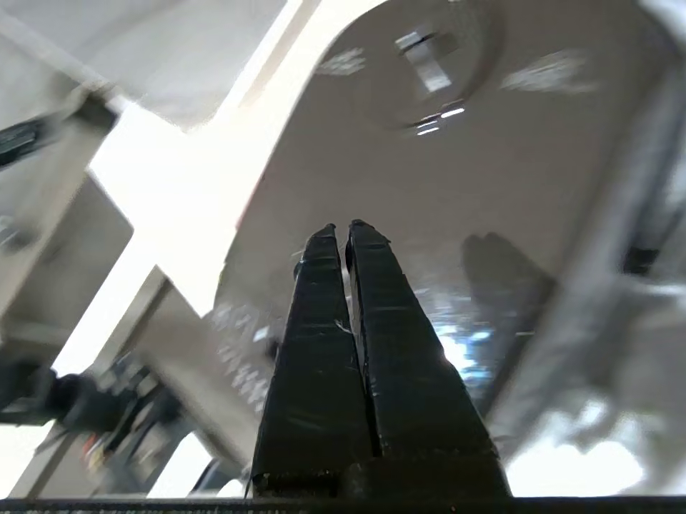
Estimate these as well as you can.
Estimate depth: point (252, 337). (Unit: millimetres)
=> 330
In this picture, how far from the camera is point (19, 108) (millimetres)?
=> 1065
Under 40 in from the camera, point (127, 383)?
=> yes
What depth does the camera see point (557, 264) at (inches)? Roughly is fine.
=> 9
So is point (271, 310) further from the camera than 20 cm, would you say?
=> yes
